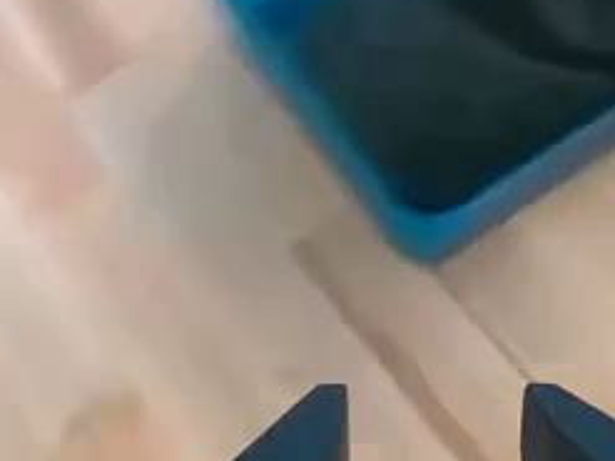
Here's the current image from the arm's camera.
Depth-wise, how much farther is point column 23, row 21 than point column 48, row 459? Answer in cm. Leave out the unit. 10.4
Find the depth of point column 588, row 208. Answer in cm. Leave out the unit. 36.5
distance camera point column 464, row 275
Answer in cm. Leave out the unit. 35.8
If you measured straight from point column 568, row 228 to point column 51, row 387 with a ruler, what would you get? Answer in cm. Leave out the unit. 24.1
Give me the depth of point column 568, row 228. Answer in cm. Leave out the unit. 36.2
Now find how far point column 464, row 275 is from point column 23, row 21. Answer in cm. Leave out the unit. 26.9
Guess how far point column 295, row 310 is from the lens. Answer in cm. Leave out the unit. 36.0
